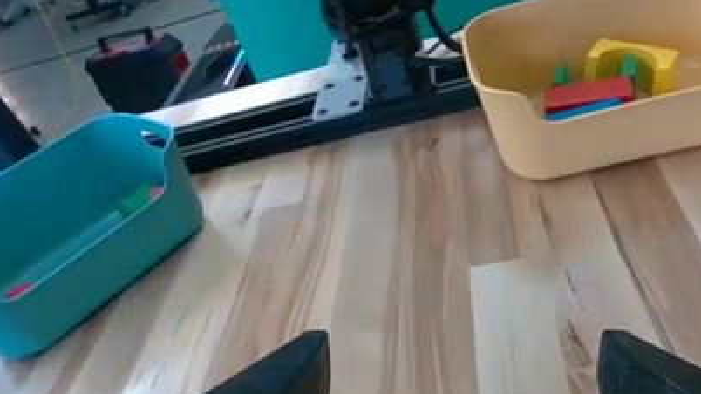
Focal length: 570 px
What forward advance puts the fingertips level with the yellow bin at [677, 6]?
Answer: about 37 centimeters
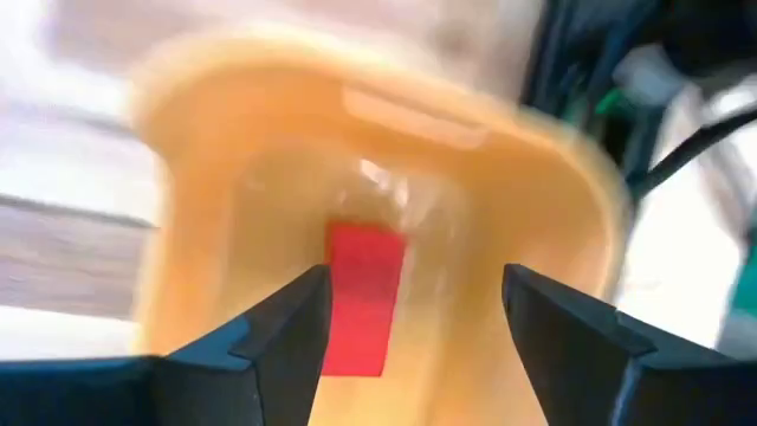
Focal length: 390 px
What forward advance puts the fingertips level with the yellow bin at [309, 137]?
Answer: about 7 centimeters
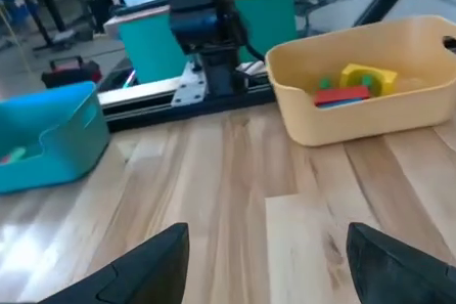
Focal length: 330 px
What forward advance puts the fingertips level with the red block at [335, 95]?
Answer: about 30 centimeters
